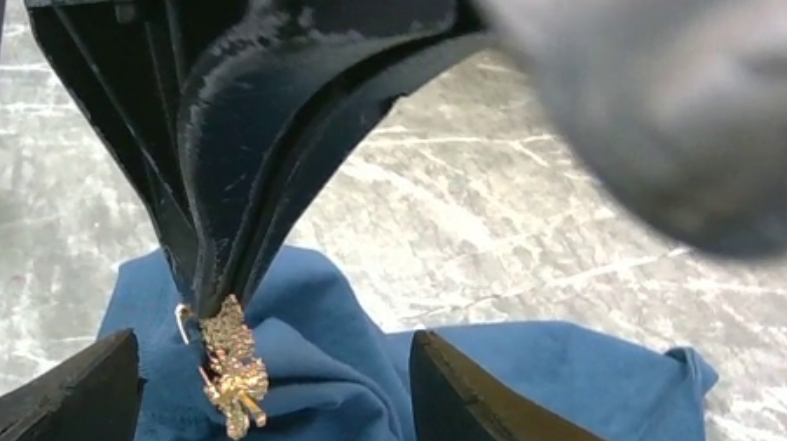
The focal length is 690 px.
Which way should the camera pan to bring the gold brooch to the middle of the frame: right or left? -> left
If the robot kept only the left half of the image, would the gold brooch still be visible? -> yes
